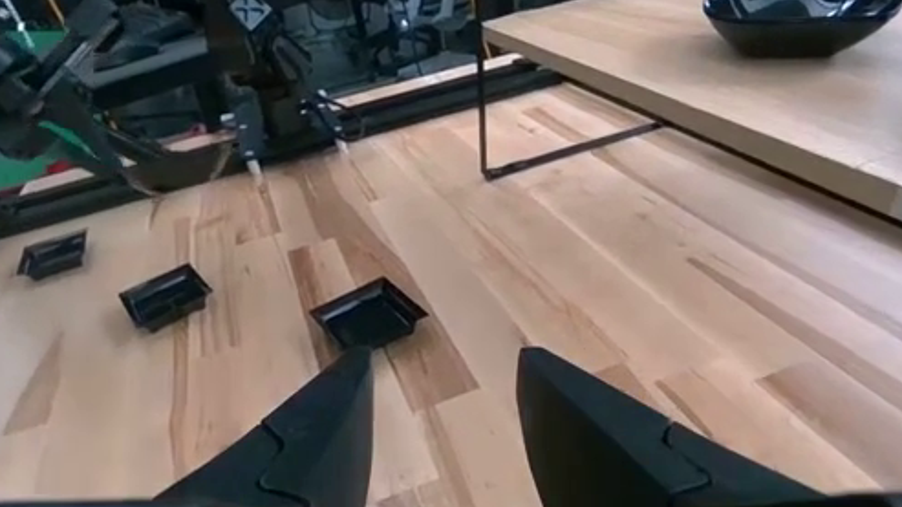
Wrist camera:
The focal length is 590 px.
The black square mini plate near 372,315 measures 60 mm across.
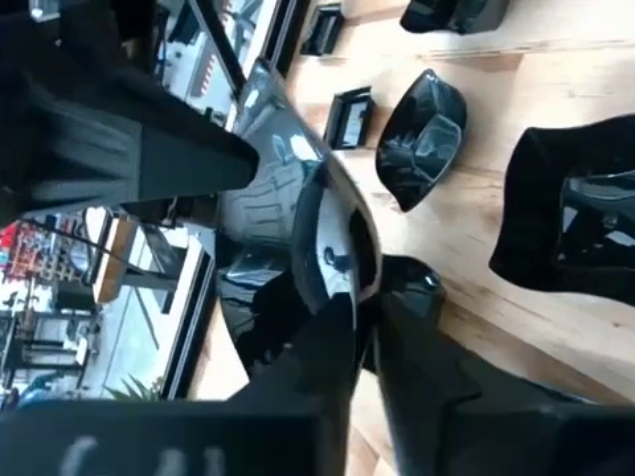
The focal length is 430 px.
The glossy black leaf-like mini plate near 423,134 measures 102 mm across.
